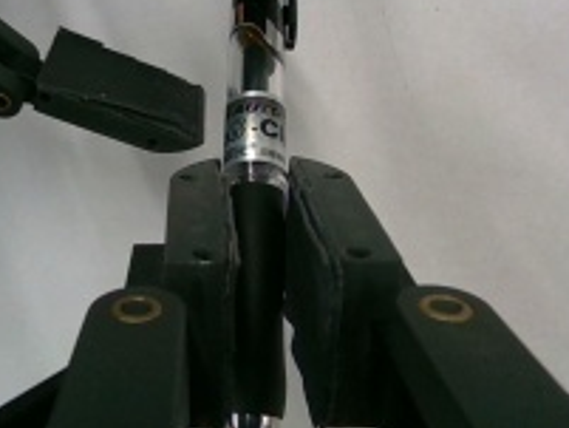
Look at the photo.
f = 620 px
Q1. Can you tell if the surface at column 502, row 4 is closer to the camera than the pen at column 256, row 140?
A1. no

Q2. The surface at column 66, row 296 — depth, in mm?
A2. The camera sees the surface at column 66, row 296 at a depth of 180mm.

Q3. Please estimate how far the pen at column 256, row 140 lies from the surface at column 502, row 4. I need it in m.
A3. The segment joining the pen at column 256, row 140 and the surface at column 502, row 4 has a length of 0.129m.

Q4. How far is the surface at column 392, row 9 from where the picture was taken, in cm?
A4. The surface at column 392, row 9 sits 19.5cm from the camera.

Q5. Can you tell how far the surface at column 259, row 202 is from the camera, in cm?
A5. The depth of the surface at column 259, row 202 is 9.4cm.

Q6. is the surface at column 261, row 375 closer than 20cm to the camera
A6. yes

